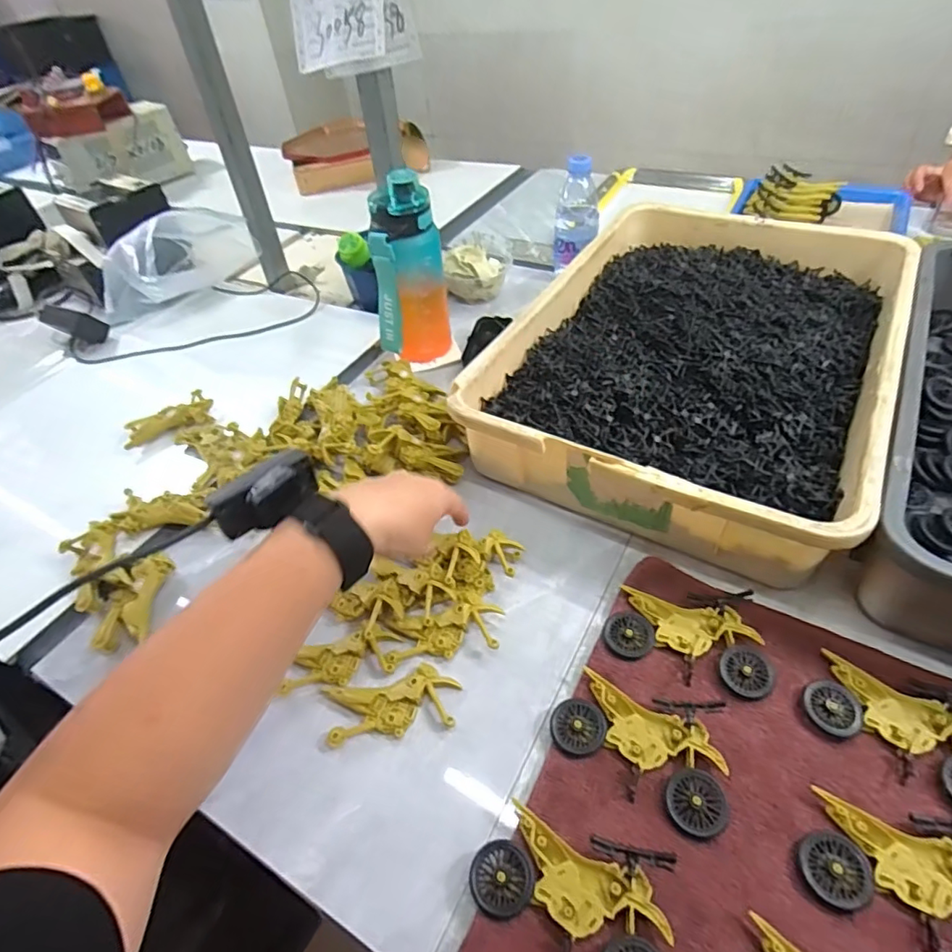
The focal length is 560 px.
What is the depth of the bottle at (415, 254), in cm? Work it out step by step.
Edge pixels: (394, 169), (420, 364)
Real size ~ 23.6 cm
Apparent size = sqrt((420 - 394)**2 + (364 - 169)**2) = 197 px
Depth = focal length * real size / apparent size = 560 * 23.6 / 197 = 67.1 cm
